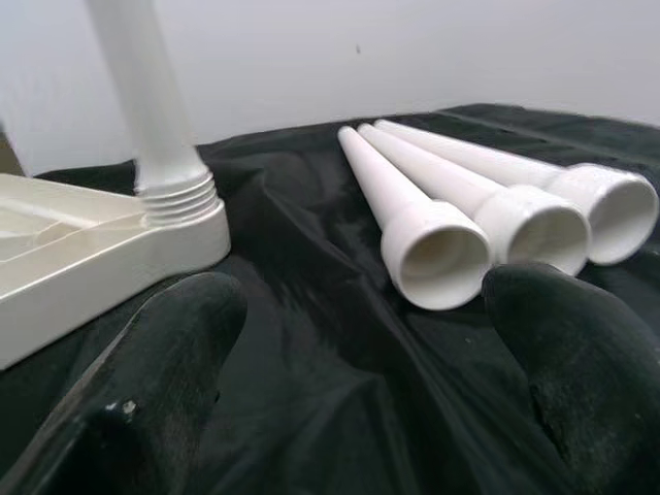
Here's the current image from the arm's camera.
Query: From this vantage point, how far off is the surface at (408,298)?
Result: 20.8 centimetres
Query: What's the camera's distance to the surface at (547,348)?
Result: 7.5 centimetres
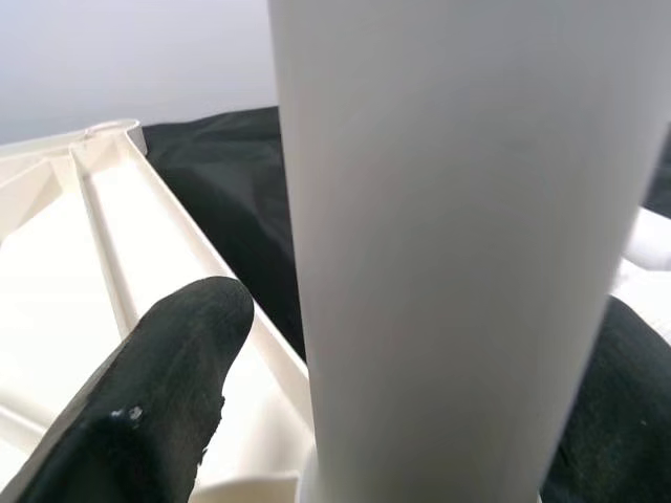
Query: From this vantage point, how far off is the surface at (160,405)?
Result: 6.1 centimetres
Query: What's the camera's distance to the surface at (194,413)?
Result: 6.7 centimetres
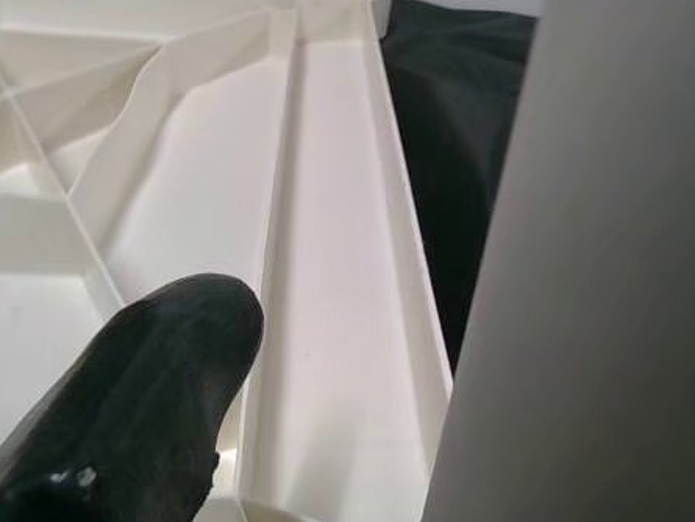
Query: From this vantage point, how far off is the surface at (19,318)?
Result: 18.4 centimetres
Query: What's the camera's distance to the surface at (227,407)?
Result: 8.4 centimetres
